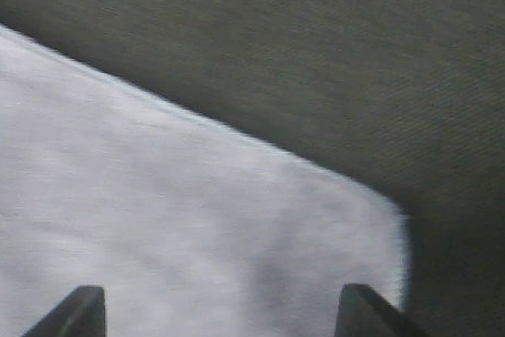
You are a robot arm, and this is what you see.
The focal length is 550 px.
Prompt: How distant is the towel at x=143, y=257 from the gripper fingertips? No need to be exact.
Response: 10 cm

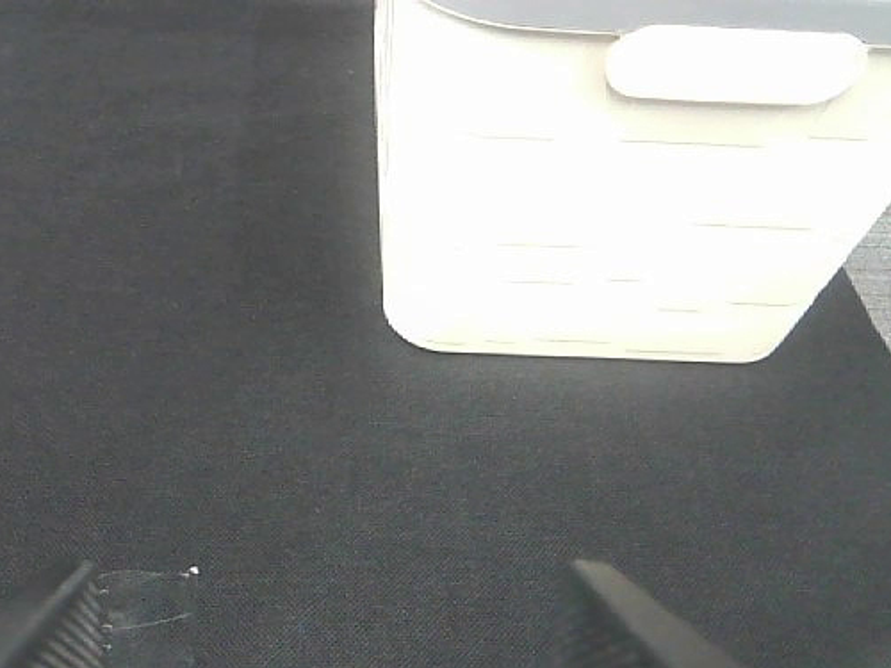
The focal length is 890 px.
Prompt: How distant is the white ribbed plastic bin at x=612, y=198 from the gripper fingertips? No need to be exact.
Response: 28 cm

